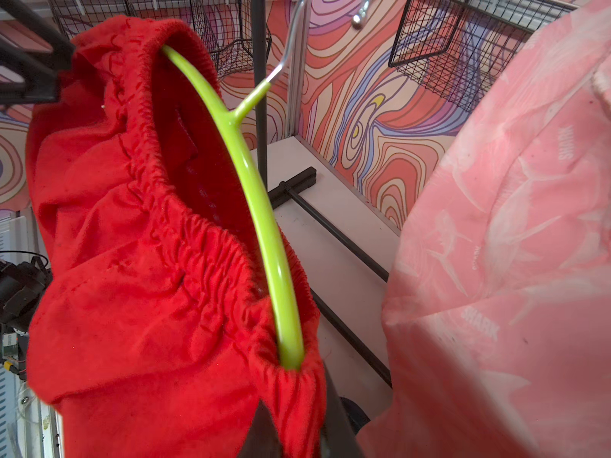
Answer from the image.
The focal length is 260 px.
Looking through the camera, the spot at 22,210 is about 60.1 cm away.
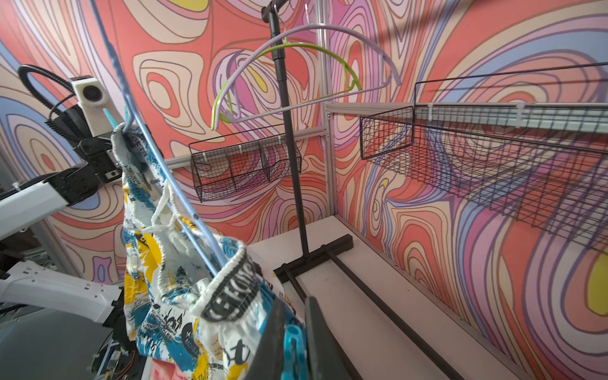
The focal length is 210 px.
Looking through the camera, the blue clothespin at 292,351 is about 7.4 cm away.
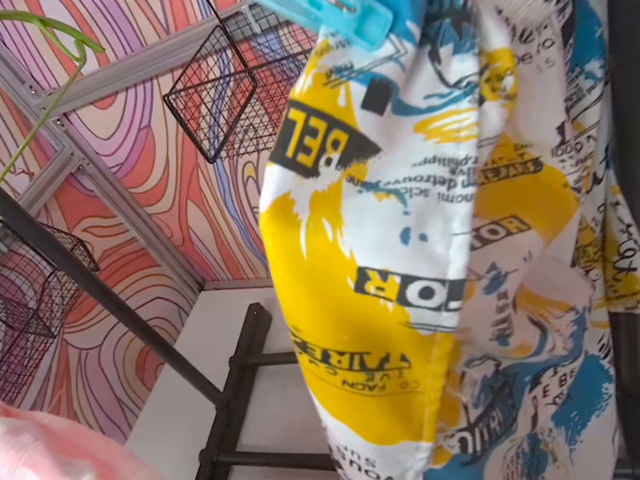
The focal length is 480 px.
Looking through the camera, the spot at 3,65 is about 76.3 cm away.
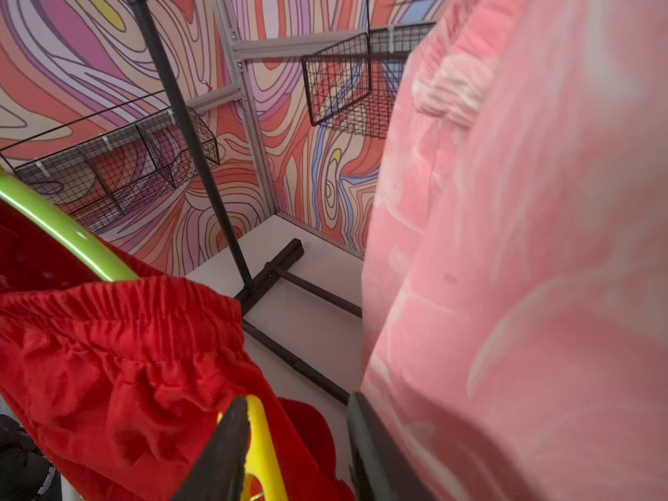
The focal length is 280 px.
Looking through the camera, the glossy yellow clothespin at 260,433 is about 10.0 cm away.
